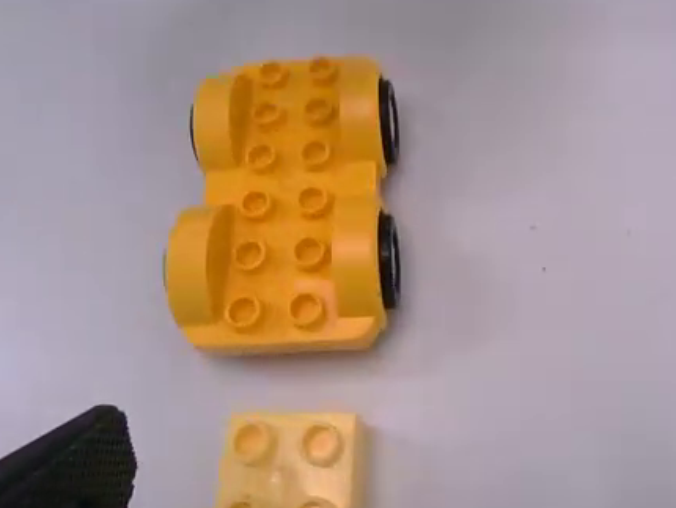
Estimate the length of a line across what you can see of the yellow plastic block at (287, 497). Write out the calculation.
True size ≈ 3.4 cm
Opposite edges: (217, 497), (360, 497)
Size in pixels = 360 − 217 = 143 px
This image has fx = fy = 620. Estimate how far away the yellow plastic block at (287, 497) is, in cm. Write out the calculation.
Depth = focal length × true size ÷ size in pixels = 620 × 3.4 ÷ 143 = 14.7 cm
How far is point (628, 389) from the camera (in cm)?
17.0
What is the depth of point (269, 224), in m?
0.179
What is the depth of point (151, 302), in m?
0.193
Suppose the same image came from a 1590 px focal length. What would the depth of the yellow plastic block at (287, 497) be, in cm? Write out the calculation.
Depth = focal length × true size ÷ size in pixels = 1590 × 3.4 ÷ 143 = 37.8 cm
